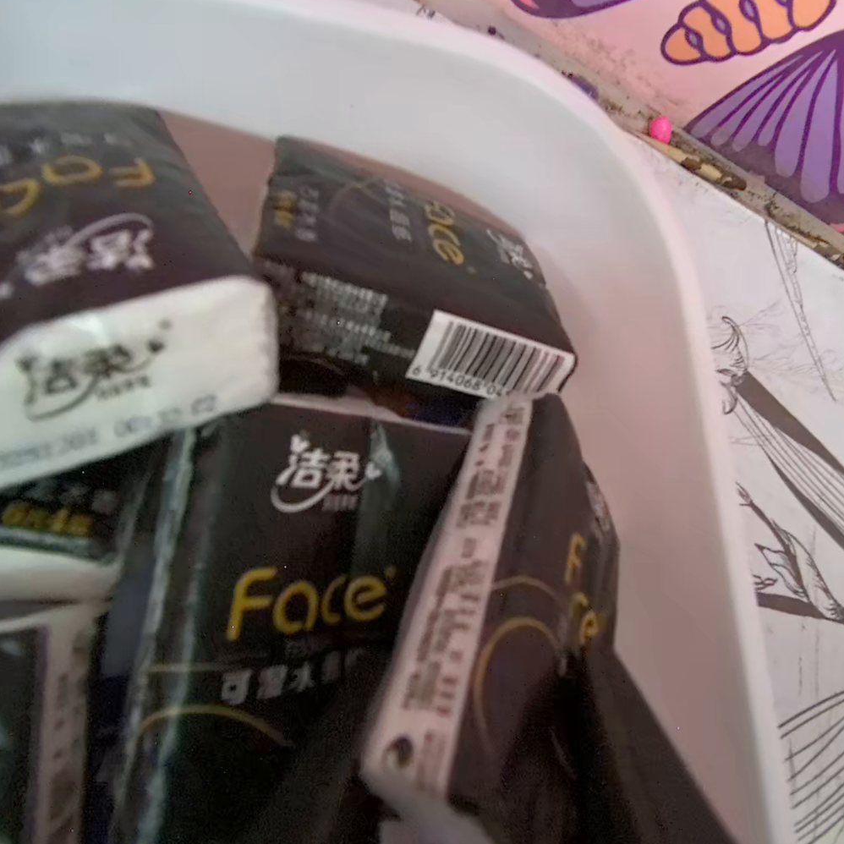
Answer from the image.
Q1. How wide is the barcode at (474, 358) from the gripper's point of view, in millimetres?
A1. around 13 millimetres

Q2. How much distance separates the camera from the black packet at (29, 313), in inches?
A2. around 2.6 inches

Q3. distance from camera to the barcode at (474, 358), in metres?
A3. around 0.107 metres

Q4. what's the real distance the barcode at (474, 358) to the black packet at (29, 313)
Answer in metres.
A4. around 0.065 metres

